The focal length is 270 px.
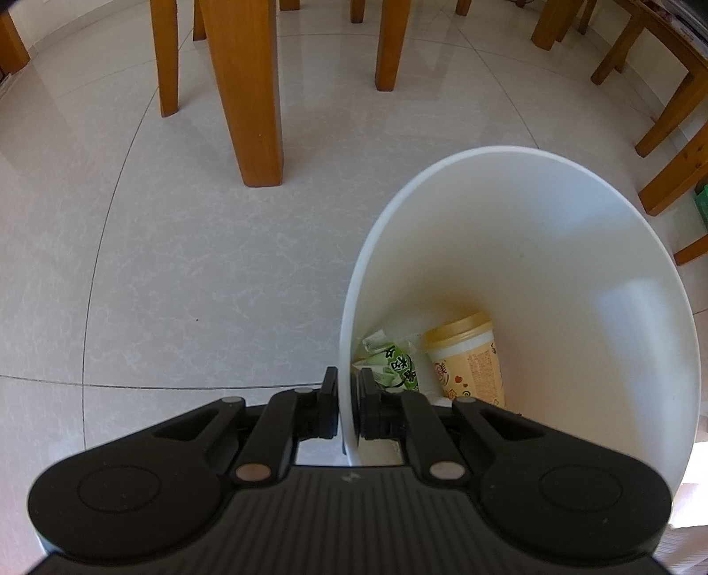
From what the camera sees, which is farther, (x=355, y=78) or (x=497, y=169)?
(x=355, y=78)

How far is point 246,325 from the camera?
12.02 inches

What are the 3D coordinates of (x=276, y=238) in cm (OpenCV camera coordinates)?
(-9.8, -7.2, 33.7)

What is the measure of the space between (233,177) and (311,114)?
0.580ft

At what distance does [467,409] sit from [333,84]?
1.885ft

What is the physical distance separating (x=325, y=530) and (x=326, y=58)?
2.371 feet

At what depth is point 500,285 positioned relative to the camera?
198 millimetres

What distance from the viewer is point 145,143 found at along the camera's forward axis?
14.26 inches

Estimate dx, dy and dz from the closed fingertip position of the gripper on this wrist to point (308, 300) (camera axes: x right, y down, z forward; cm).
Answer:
(-5.3, -2.9, 19.1)

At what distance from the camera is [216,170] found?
1.171ft

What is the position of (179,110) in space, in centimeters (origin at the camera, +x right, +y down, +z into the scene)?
(-35.4, -37.6, 38.8)

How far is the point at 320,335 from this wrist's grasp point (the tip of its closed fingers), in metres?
0.18

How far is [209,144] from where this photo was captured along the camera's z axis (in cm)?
37.0

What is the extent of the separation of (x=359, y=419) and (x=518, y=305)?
17.5 centimetres

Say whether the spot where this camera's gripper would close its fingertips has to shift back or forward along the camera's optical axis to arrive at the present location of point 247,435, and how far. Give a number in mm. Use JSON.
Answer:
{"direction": "back", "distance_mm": 55}

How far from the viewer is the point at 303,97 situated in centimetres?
41.0

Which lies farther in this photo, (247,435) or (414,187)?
(414,187)

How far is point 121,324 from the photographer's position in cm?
28.4

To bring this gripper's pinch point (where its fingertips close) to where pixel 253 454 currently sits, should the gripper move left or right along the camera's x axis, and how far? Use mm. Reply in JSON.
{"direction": "left", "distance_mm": 24}

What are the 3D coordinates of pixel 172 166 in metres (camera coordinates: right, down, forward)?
(-0.303, -0.216, 0.353)

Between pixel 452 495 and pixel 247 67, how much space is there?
12.39 inches

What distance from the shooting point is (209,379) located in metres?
0.28

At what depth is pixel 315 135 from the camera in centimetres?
38.6

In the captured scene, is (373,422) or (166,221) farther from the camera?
(166,221)

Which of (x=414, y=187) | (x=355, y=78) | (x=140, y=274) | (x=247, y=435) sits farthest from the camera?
(x=355, y=78)

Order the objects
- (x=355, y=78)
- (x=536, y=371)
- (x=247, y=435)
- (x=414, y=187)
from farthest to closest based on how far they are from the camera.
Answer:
(x=355, y=78) → (x=536, y=371) → (x=414, y=187) → (x=247, y=435)

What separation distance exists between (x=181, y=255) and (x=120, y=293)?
0.387 feet
